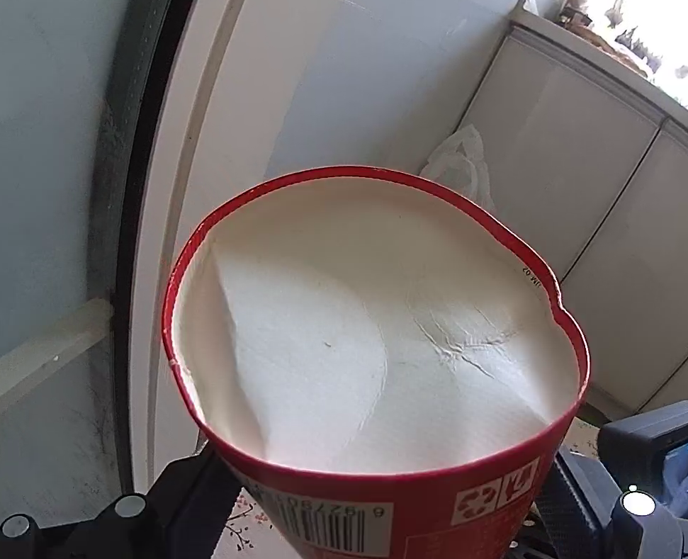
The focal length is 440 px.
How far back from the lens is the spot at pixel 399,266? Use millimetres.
105
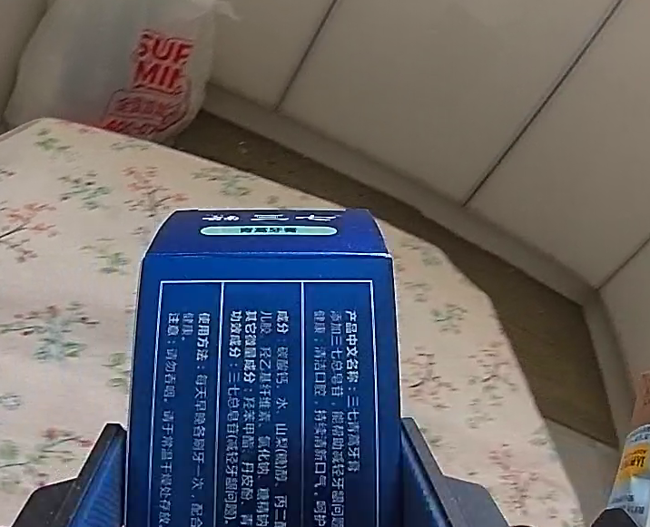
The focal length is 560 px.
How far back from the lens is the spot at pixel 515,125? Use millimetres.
961
